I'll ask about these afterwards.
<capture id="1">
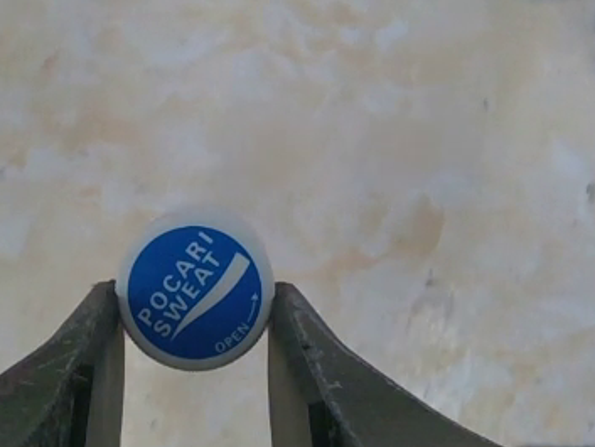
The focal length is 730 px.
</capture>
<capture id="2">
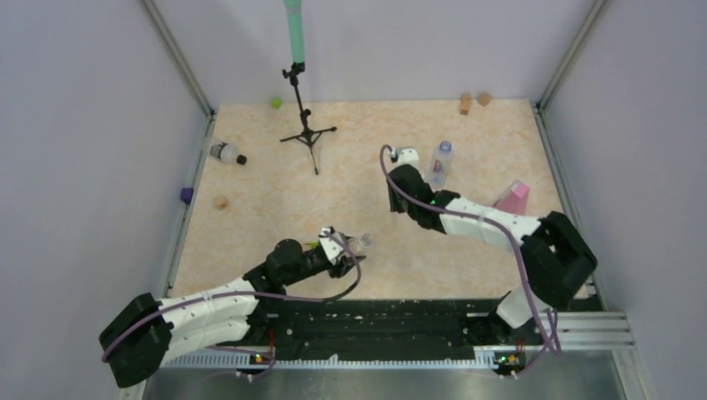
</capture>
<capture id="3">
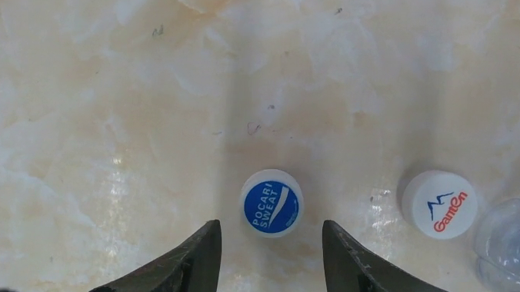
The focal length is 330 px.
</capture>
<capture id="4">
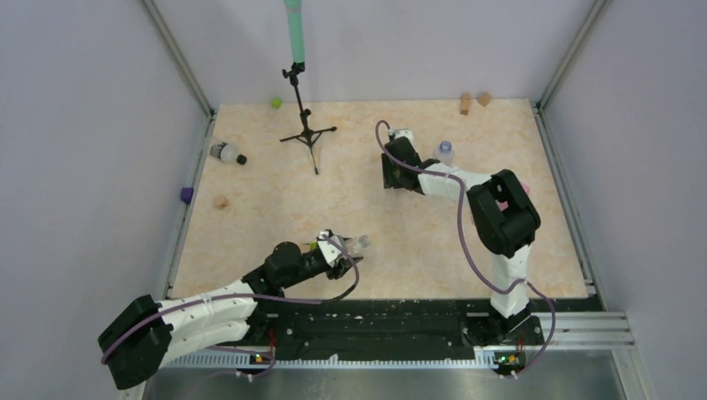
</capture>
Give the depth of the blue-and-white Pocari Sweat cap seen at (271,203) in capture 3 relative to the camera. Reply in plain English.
Somewhere near 15.0 centimetres.
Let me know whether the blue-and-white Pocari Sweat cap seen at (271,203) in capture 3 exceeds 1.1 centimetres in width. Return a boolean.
True
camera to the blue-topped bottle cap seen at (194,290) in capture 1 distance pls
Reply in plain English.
Maybe 13.8 centimetres.
